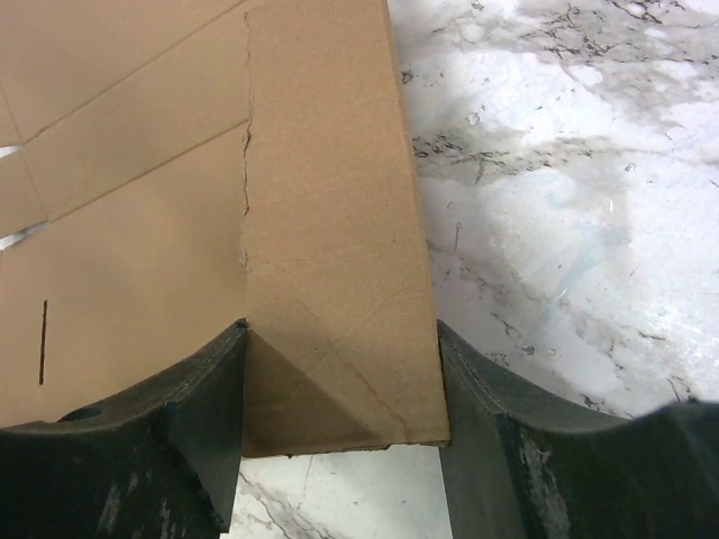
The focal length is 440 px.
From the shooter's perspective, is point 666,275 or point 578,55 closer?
point 666,275

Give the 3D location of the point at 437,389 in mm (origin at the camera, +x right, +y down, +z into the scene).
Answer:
(20, 31, 116)

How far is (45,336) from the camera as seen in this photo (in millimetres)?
302

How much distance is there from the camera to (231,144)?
0.829 feet

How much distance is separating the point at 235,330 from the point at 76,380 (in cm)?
21.6

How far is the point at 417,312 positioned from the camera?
124mm

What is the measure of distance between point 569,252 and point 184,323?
0.657ft

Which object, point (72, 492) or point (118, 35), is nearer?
point (72, 492)

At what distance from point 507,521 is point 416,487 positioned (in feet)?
0.439

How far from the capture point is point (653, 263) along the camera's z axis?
16.0cm

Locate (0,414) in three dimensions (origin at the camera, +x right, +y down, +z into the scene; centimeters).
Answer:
(-26.0, 10.2, 31.2)

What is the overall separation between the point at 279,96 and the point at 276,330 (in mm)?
88

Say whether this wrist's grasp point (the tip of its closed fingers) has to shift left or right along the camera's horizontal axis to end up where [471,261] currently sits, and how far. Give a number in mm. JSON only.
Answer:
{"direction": "right", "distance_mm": 52}

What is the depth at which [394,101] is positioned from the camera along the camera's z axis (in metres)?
0.146

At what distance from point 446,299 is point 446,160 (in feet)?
0.206

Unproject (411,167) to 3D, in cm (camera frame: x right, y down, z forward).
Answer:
(1.5, -3.3, 13.9)

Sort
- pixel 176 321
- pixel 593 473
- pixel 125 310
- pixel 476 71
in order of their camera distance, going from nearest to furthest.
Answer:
pixel 593 473 < pixel 476 71 < pixel 176 321 < pixel 125 310

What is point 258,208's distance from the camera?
6.00 inches

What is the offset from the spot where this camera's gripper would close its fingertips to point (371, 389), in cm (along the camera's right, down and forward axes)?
(0.8, 1.3, -2.8)

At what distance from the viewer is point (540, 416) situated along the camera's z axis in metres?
0.069

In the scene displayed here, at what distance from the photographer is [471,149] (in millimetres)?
194

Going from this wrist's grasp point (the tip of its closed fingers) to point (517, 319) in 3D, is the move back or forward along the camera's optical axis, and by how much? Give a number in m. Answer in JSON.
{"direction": "forward", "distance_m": 0.030}

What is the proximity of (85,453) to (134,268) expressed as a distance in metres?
0.247

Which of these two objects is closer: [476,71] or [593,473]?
[593,473]

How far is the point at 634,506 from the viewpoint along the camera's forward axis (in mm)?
40

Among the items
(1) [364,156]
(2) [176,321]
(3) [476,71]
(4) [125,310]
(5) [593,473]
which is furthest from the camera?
(4) [125,310]

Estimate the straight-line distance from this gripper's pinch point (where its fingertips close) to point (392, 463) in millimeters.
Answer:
84
